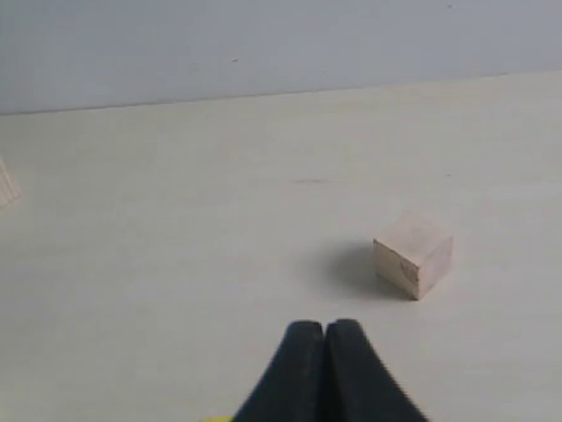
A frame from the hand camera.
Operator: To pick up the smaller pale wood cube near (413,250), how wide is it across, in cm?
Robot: 6 centimetres
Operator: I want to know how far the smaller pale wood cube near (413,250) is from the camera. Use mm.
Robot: 426 millimetres
